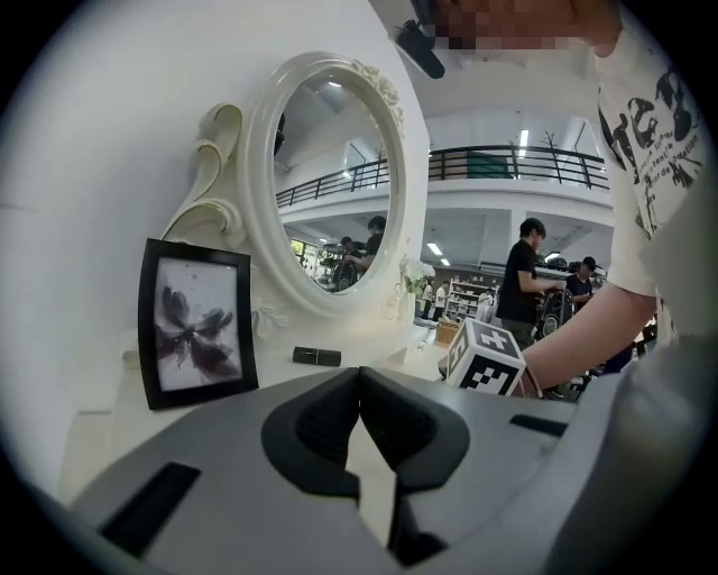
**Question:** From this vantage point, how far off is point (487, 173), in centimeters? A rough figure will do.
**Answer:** Close to 223 cm.

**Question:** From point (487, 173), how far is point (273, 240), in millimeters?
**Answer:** Around 3666 mm, point to point.

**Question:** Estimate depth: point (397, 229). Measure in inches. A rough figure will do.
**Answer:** The camera is 22 in from point (397, 229).

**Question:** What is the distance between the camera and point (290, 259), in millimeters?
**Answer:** Maybe 238 mm.

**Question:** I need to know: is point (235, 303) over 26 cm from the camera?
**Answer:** No.

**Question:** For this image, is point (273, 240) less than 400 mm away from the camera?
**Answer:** Yes.

